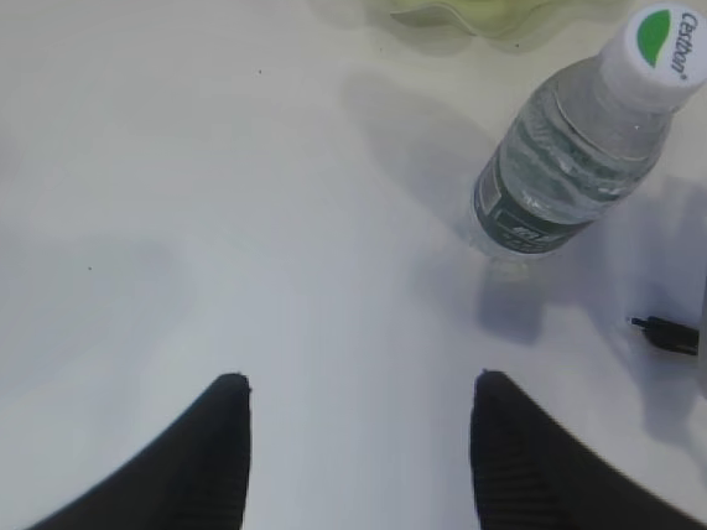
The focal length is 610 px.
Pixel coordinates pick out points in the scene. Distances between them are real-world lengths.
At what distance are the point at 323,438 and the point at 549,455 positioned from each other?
9.76 inches

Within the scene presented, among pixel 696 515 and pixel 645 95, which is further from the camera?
pixel 696 515

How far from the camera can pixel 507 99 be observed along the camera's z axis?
0.38 m

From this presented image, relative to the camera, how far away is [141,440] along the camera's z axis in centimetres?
31.8

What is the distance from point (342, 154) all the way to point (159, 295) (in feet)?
0.44

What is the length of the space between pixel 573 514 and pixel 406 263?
0.912 ft

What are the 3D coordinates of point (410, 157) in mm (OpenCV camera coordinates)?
(34, -65, 366)

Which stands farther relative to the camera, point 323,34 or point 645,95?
point 323,34

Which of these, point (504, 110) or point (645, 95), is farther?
point (504, 110)

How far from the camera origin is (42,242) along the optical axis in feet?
1.12

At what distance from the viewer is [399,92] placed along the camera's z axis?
0.38 meters

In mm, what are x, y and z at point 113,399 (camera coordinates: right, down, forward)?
(-126, 70, 322)

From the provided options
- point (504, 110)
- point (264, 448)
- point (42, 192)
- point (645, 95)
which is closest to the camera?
point (645, 95)

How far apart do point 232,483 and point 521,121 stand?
20.6 cm

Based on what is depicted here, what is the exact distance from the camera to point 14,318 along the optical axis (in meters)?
0.33

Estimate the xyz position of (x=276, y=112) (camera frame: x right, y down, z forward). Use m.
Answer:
(-0.047, -0.093, 0.369)

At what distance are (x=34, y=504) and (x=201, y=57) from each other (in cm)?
26.4

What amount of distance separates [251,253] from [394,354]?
0.323 ft

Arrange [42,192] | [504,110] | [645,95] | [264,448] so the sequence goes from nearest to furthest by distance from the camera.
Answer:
[645,95], [264,448], [42,192], [504,110]

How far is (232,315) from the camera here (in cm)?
33.6

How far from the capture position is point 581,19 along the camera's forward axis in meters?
0.40

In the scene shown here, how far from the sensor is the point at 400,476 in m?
0.32

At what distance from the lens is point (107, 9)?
1.245ft
